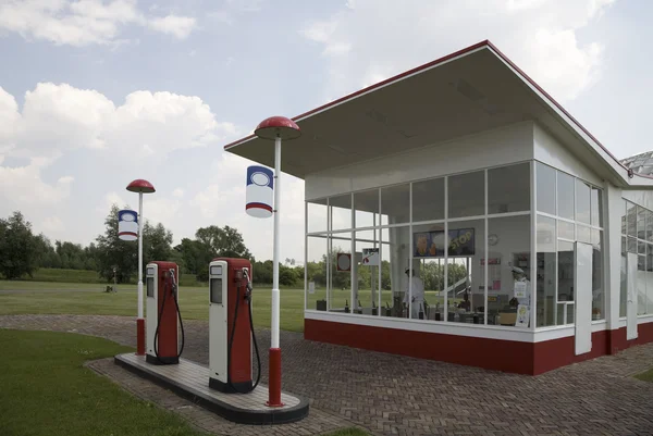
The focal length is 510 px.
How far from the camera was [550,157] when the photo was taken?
967 centimetres

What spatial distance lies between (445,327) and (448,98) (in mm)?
4389

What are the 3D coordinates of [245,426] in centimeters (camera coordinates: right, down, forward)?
(-90, 232, 566)

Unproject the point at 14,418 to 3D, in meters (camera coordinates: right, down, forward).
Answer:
(-3.50, 2.25, 5.74)

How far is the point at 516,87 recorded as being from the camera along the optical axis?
7953 millimetres

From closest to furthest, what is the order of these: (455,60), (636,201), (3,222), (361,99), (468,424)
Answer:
(468,424) → (455,60) → (361,99) → (636,201) → (3,222)

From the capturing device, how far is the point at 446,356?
991 cm

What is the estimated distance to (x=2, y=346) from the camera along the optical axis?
36.1 feet

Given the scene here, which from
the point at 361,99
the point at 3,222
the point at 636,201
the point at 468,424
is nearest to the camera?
the point at 468,424

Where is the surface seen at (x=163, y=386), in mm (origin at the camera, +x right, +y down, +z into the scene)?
(-2406, 2495, 7559)

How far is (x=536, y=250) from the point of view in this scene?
9.05 metres

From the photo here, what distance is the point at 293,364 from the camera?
377 inches

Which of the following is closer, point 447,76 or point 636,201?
point 447,76

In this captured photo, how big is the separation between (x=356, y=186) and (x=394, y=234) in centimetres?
150

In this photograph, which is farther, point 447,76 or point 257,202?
point 447,76

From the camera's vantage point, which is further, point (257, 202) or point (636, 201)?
point (636, 201)

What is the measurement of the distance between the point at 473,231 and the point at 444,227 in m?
0.60

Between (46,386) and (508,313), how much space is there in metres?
7.67

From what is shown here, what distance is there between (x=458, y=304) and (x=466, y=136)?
357 centimetres

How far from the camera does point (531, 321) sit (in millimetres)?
8852

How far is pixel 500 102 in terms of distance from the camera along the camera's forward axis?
8.53 metres

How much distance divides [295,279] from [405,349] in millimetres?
22026

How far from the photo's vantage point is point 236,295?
6645 mm
